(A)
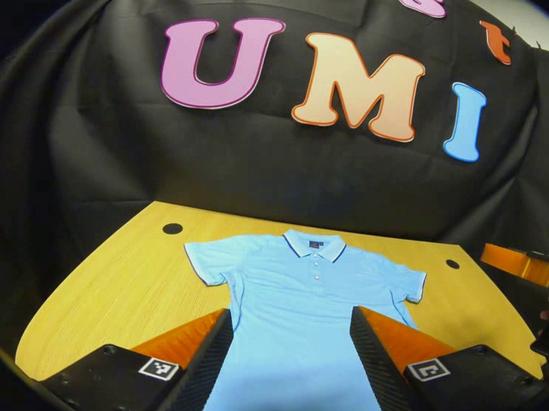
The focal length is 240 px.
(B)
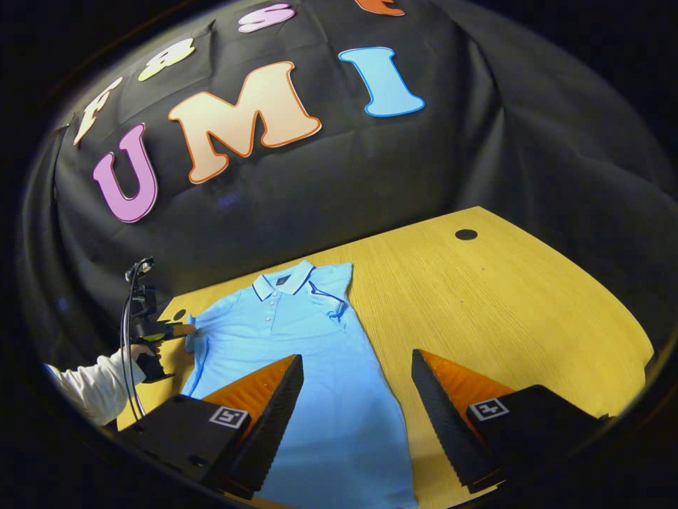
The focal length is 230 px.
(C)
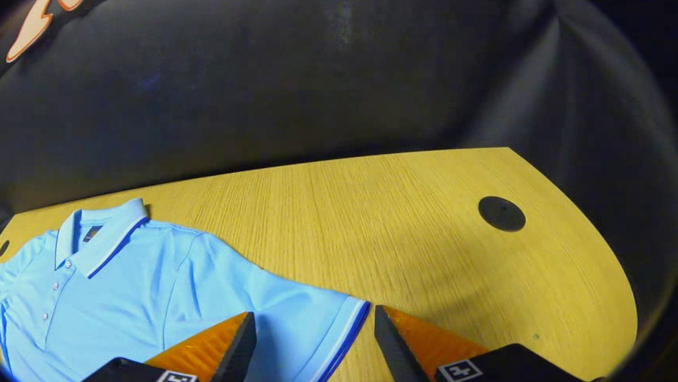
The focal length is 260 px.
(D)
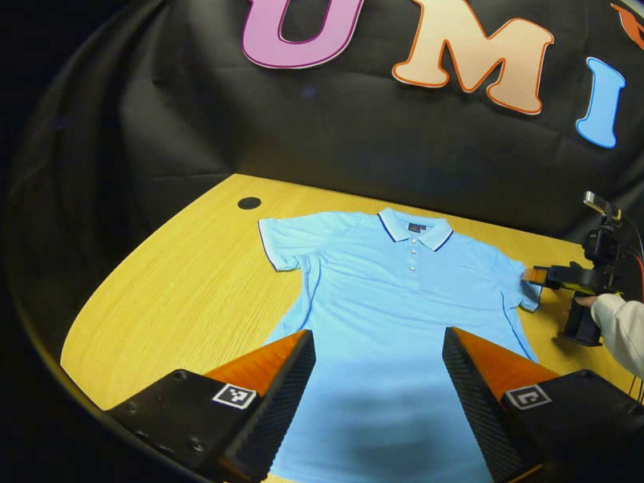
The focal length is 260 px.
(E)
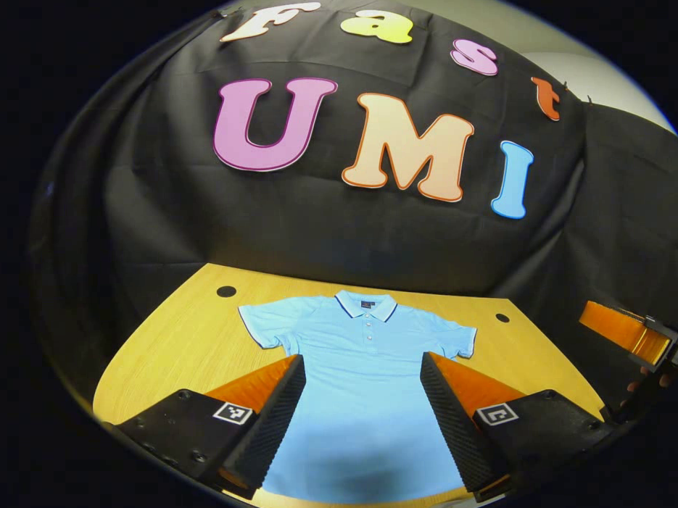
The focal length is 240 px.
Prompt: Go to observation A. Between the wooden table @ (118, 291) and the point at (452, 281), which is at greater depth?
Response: The point at (452, 281) is further.

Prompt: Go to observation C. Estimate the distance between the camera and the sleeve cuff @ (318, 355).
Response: The camera is 0.11 metres from the sleeve cuff @ (318, 355).

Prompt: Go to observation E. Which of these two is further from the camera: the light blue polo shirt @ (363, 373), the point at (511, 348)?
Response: The point at (511, 348).

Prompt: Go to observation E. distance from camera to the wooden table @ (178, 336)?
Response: About 0.35 metres from the camera.

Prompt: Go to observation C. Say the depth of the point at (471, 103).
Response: Roughly 0.31 metres from the viewpoint.

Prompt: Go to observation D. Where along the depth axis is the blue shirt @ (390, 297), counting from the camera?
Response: Approximately 0.35 metres.

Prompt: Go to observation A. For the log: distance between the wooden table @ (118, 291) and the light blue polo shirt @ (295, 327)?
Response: roughly 0.32 metres

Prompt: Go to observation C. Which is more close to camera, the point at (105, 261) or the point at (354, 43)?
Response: The nearer one is the point at (105, 261).

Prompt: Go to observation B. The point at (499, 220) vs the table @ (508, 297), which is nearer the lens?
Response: It looks like the table @ (508, 297) is nearer.

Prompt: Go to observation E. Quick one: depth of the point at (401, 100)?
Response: Close to 0.45 metres.

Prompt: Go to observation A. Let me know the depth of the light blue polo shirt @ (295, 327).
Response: I'd estimate 0.32 metres.

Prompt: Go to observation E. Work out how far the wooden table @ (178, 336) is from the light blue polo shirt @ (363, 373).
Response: Roughly 0.36 metres.

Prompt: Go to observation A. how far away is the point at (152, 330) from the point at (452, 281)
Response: roughly 0.69 metres

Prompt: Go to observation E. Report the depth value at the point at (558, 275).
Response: 0.59 metres from the camera.

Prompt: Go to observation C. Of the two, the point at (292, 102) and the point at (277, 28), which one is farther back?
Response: Probably the point at (292, 102).

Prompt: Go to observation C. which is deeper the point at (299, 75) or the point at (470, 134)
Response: The point at (470, 134) is further.

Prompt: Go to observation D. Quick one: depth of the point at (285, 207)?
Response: Roughly 0.54 metres from the viewpoint.

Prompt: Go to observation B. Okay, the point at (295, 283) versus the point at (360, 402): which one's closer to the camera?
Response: The closer one is the point at (360, 402).

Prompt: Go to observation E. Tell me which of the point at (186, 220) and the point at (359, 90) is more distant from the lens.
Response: Probably the point at (186, 220).

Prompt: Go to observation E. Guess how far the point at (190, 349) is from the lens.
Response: Approximately 0.33 metres.

